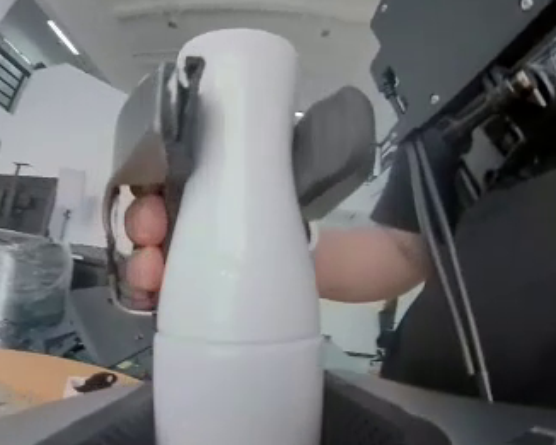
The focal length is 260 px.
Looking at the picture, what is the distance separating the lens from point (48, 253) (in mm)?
1240

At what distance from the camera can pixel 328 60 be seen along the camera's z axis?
6810 mm

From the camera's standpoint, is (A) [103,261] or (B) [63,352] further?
(A) [103,261]

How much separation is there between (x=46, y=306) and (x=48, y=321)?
0.114 m

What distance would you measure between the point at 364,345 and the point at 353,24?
821.3 centimetres

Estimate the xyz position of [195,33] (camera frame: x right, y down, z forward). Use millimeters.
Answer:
(-2088, -5354, 6127)

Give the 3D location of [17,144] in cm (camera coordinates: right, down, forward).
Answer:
(-444.3, -152.3, 306.6)

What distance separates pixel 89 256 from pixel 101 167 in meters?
1.848

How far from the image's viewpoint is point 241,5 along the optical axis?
17.334 feet

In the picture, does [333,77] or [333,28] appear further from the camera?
[333,77]

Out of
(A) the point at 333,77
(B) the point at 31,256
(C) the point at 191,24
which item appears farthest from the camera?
(A) the point at 333,77

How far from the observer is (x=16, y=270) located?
0.998 meters

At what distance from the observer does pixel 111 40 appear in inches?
217.90

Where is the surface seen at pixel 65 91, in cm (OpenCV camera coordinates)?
(-354.8, -240.8, 331.4)

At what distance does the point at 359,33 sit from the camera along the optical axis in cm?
581.0

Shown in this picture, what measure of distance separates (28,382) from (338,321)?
6.891 meters

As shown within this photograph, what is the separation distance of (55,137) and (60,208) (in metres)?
1.575

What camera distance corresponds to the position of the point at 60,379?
1.881 feet

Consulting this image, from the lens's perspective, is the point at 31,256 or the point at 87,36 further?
the point at 87,36

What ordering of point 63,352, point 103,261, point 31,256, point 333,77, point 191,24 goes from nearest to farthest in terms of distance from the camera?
point 63,352, point 31,256, point 103,261, point 191,24, point 333,77

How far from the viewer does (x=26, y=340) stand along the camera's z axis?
3.274 feet

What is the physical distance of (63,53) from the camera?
5370mm

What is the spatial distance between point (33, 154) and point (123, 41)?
521.0cm
